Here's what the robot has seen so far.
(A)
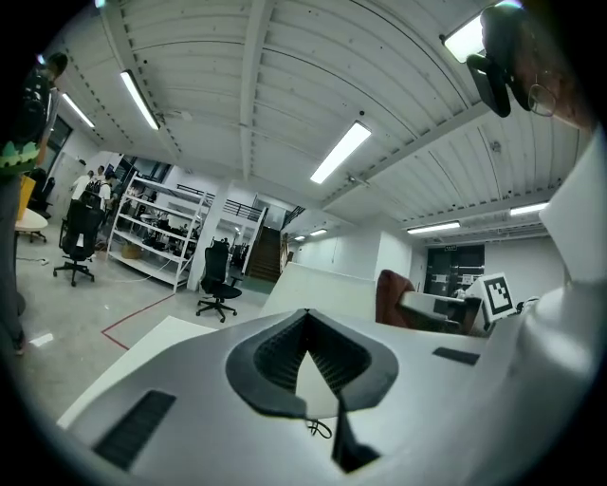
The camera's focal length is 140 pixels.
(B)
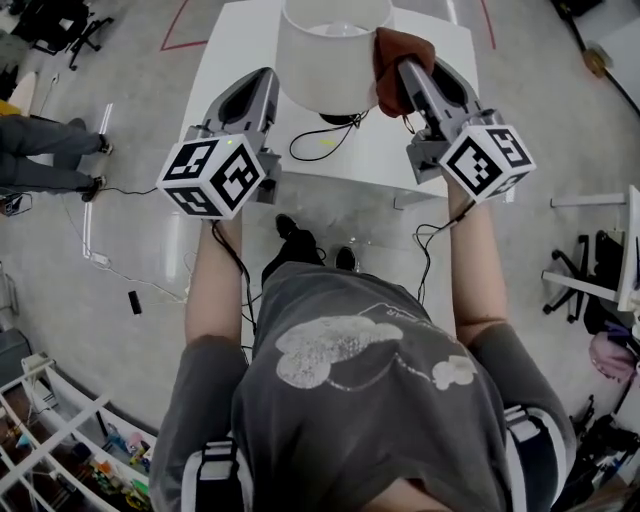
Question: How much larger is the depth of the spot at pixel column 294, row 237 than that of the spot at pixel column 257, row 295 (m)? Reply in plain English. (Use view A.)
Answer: That's about 2.22 m.

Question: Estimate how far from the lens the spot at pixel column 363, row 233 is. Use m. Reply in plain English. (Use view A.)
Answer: It's 3.62 m away.

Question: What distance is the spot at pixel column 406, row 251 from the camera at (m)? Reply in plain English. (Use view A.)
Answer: The camera is 3.35 m from the spot at pixel column 406, row 251.

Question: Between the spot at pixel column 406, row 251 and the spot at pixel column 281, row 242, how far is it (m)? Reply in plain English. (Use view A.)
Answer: Best guess: 4.11 m.

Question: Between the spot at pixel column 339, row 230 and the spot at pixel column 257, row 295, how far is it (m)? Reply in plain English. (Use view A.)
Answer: I'd say 3.21 m.

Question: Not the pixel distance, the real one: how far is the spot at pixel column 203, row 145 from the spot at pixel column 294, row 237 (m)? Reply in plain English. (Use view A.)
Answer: roughly 4.16 m

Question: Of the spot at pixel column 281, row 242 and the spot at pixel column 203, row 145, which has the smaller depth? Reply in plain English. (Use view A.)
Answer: The closer one is the spot at pixel column 203, row 145.

